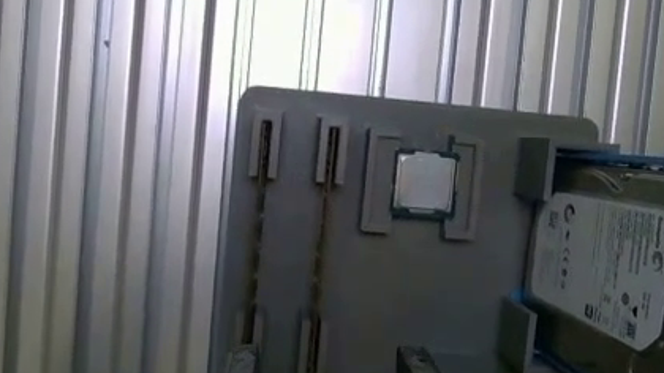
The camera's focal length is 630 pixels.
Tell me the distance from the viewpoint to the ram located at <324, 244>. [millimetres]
The ram located at <324, 244> sits about 352 mm away.

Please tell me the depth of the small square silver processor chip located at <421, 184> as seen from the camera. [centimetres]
Its depth is about 34.1 cm.

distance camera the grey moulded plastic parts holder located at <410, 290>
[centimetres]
Roughly 35.6 cm.

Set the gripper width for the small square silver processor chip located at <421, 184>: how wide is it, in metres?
0.033 m

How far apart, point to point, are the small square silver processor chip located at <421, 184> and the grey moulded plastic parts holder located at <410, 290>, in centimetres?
I'd say 6.2 cm.

